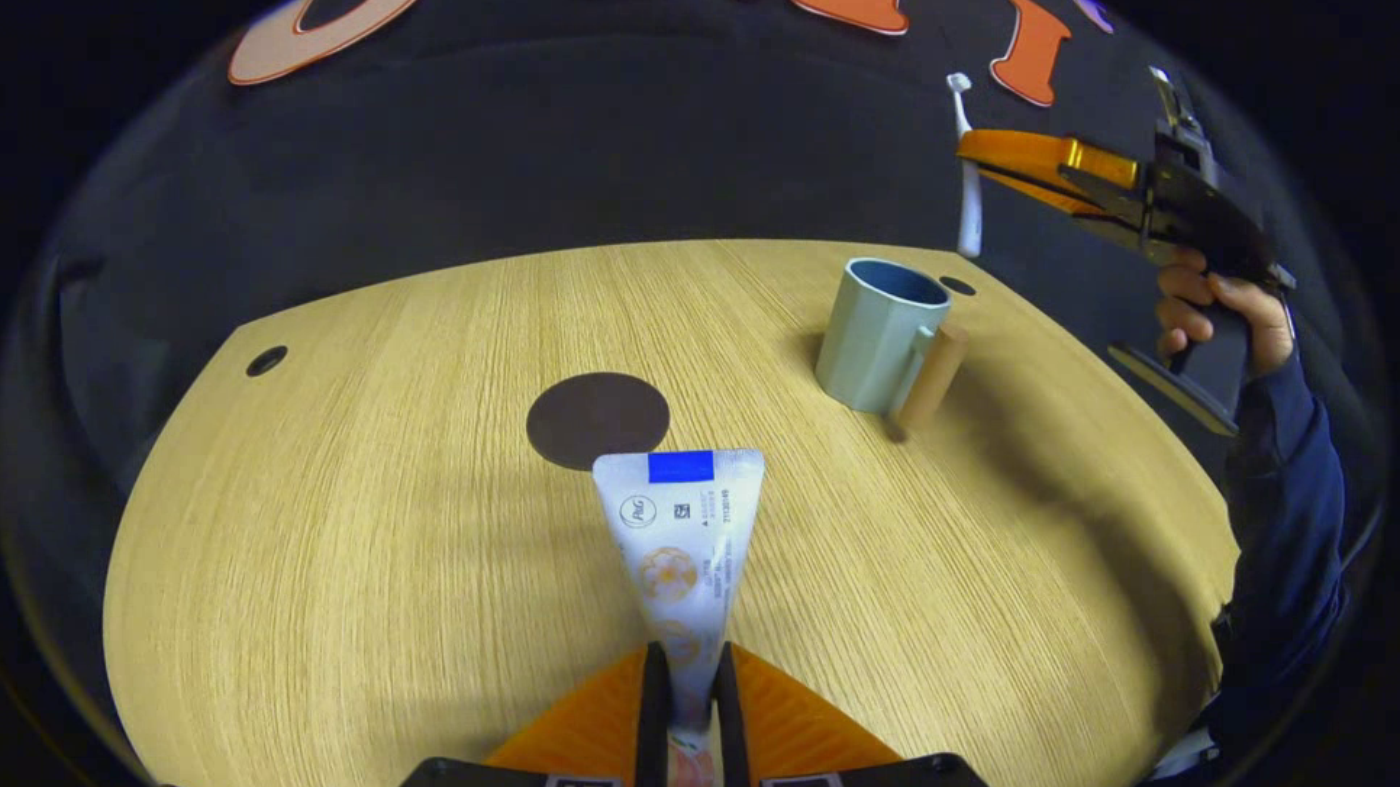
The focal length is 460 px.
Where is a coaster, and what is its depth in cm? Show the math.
Position in the image: (599, 419)
Endpoints: (528, 440), (663, 397)
Size in pixels = sqrt((663 - 528)**2 + (440 - 397)**2) = 142 px
Physical size ~ 11.1 cm
Depth = focal length * physical size / size in pixels = 460 * 11.1 / 142 = 36.0 cm
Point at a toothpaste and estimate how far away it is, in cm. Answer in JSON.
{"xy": [686, 545], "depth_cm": 11.6}
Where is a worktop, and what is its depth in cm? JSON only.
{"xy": [373, 531], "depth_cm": 25.9}
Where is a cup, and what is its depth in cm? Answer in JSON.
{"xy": [874, 332], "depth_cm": 32.0}
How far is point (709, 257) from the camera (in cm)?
55.1
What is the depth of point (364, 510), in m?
0.27
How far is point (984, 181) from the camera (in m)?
0.48
